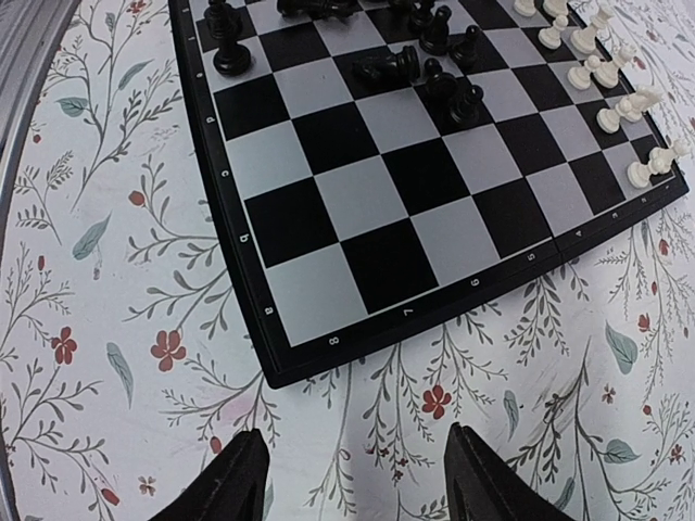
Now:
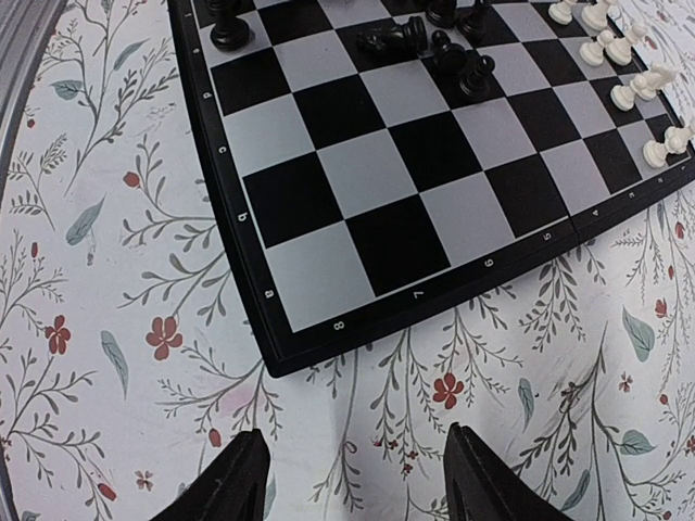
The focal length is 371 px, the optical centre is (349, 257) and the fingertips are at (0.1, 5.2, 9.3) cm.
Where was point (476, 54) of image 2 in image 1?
[466, 82]
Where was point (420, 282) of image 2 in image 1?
[410, 301]
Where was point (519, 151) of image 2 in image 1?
[506, 175]
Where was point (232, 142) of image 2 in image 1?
[234, 166]
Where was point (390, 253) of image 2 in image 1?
[382, 273]
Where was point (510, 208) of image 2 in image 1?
[496, 231]
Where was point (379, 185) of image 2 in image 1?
[373, 209]
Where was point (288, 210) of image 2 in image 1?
[287, 232]
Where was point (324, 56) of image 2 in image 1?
[321, 84]
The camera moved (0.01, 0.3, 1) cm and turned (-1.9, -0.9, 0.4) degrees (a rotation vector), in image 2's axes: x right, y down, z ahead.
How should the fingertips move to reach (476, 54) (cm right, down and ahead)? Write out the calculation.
Same point in image 1: (466, 82)
Lens distortion: too large to triangulate
Depth by eye ≈ 15.9 cm
Right of the camera ≈ 6.4 cm
Down from the camera ≈ -10.2 cm
Offset = (right, down, depth) - fingertips = (6.4, -10.2, 15.9) - (0.1, 5.2, 9.3) = (6.3, -15.4, 6.6) cm
Would closing now pinch that exact spot? no
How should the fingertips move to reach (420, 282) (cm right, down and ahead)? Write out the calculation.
Same point in image 1: (410, 301)
Lens distortion: small
Corrected for the turn = (410, 301) rotated by (1.9, 0.9, -0.4) degrees = (416, 288)
Parallax in y = 288 - 282 = 6 px, too small to triangulate
Depth by eye ≈ 13.7 cm
Right of the camera = (x - centre x) · depth / focal length = (420 - 349) · 13.7 / 371 = 2.6 cm
Down from the camera = (y - centre y) · depth / focal length = (282 - 257) · 13.7 / 371 = 0.9 cm
Offset = (right, down, depth) - fingertips = (2.6, 0.9, 13.7) - (0.1, 5.2, 9.3) = (2.5, -4.3, 4.4) cm
Would closing now pinch that exact spot? no
